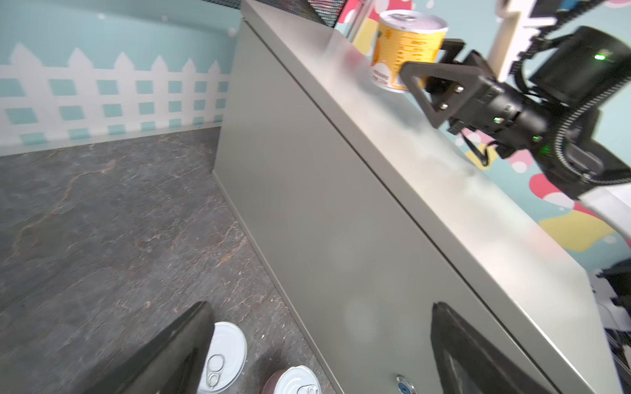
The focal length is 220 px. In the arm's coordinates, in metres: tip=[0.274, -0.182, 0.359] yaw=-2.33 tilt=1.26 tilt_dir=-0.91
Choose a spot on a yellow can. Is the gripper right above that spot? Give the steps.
Yellow can: pixel (410, 33)
Going straight down, the gripper lands at: (220, 383)
Offset right in the picture ≈ 0.068 m
Offset up in the picture ≈ 0.234 m
Picture right, in the arm's axes = (cos(yaw), sin(yaw)) = (cos(-2.33), sin(-2.33)) = (-0.688, -0.725)
Picture up, in the arm's axes = (-sin(yaw), cos(yaw)) = (0.725, -0.688)
Move = offset right × picture right + offset up × picture up = 0.068 × (-0.688, -0.725) + 0.234 × (0.725, -0.688) = (0.123, -0.210) m
Goal = tip + move = (0.274, -0.182) + (0.123, -0.210) = (0.397, -0.392) m
Distance to move = √(0.123² + (-0.210)²) = 0.243 m
Lined up (within 0.02 m)? 0.243 ≥ 0.02, so no
